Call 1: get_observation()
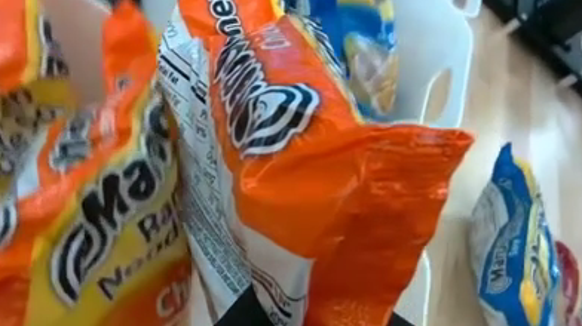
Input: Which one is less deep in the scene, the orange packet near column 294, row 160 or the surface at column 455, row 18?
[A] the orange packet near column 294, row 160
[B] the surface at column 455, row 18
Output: [A] the orange packet near column 294, row 160
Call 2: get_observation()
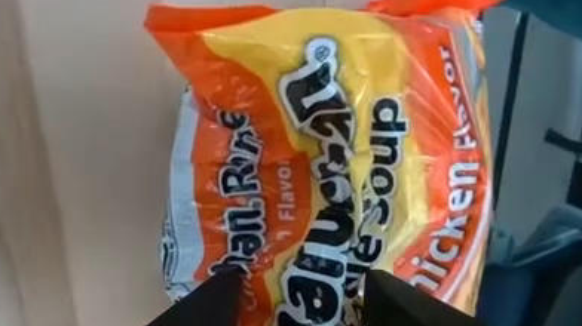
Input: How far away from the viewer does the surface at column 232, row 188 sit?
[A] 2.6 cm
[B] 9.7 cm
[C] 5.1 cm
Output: [B] 9.7 cm
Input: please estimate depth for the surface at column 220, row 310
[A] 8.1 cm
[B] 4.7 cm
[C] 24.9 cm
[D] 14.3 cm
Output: [A] 8.1 cm
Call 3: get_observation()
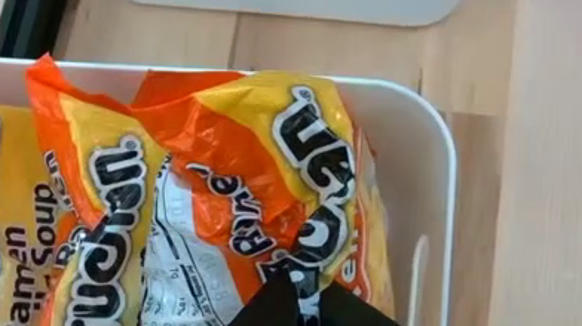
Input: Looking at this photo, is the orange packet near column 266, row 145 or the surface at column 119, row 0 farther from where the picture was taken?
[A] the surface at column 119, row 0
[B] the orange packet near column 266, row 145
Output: [A] the surface at column 119, row 0
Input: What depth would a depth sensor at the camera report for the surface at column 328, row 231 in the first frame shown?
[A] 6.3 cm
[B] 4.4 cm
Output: [A] 6.3 cm
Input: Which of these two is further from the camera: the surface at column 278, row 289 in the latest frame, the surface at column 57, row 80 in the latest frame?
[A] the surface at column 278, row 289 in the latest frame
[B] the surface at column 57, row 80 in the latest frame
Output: [B] the surface at column 57, row 80 in the latest frame
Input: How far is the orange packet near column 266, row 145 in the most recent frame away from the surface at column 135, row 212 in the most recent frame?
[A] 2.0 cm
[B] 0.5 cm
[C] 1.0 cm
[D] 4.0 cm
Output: [D] 4.0 cm
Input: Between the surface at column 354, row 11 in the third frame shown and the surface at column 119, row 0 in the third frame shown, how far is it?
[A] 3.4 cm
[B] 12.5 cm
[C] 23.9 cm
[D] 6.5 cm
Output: [B] 12.5 cm
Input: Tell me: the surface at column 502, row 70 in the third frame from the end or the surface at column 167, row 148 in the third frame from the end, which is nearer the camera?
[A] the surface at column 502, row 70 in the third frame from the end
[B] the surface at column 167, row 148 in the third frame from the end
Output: [B] the surface at column 167, row 148 in the third frame from the end
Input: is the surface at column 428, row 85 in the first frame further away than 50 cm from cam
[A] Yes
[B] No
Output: [B] No
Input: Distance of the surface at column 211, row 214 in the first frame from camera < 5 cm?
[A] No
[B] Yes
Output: [A] No
